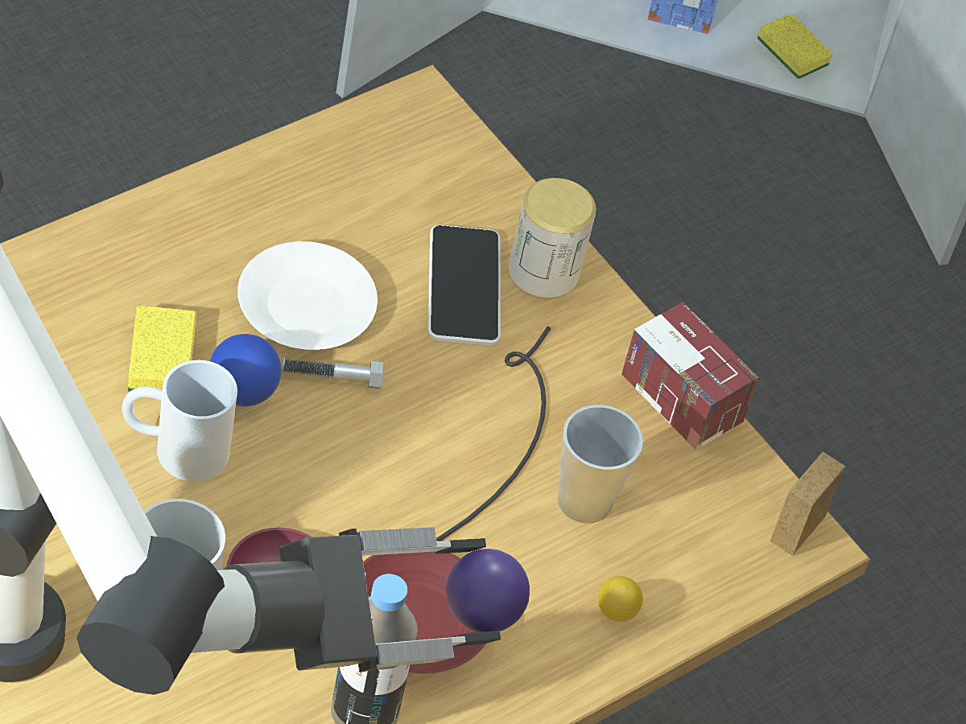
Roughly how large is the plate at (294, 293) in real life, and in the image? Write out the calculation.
Real size: about 13.9 cm
Endpoints: (238, 285), (376, 305)
Apparent size = sqrt((376 - 238)^2 + (305 - 285)^2) = 139 px
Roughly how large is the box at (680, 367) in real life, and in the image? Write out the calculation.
Real size: about 13.9 cm
Endpoints: (640, 327), (737, 424)
Apparent size = sqrt((737 - 640)^2 + (424 - 327)^2) = 137 px
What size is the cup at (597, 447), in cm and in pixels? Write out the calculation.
Real size: about 11.7 cm
Endpoints: (564, 513), (617, 408)
Apparent size = sqrt((617 - 564)^2 + (513 - 408)^2) = 118 px
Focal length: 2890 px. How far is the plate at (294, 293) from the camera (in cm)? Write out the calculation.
Depth = focal length * real size / apparent size = 2890 * 13.9 / 139 = 289.0 cm
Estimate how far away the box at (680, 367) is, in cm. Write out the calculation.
Depth = focal length * real size / apparent size = 2890 * 13.9 / 137 = 293.2 cm
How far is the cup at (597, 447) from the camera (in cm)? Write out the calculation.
Depth = focal length * real size / apparent size = 2890 * 11.7 / 118 = 286.6 cm
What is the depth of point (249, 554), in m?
2.706
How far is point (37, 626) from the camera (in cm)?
259.0
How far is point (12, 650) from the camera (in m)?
2.579
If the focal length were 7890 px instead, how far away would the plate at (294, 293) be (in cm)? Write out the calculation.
Depth = focal length * real size / apparent size = 7890 * 13.9 / 139 = 789.0 cm
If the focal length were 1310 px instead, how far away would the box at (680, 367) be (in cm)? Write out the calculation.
Depth = focal length * real size / apparent size = 1310 * 13.9 / 137 = 132.9 cm
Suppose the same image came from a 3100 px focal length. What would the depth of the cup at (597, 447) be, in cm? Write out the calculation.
Depth = focal length * real size / apparent size = 3100 * 11.7 / 118 = 307.4 cm
